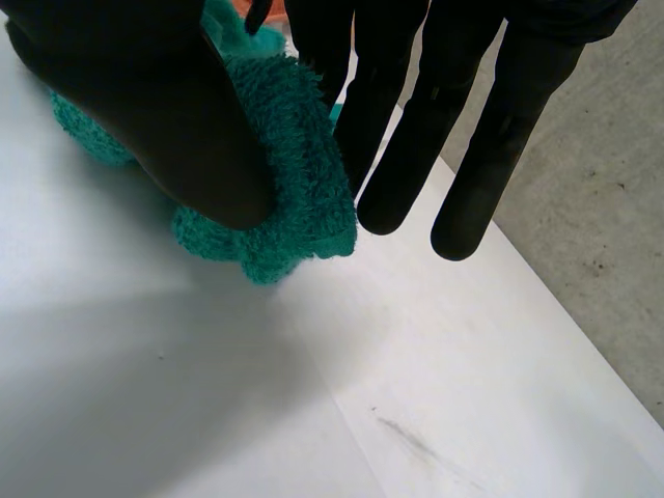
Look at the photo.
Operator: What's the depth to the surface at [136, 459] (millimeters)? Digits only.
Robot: 134
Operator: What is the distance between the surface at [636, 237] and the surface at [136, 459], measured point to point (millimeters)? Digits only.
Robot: 652
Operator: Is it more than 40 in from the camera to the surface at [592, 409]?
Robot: No.
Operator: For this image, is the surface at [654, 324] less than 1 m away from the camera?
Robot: Yes.
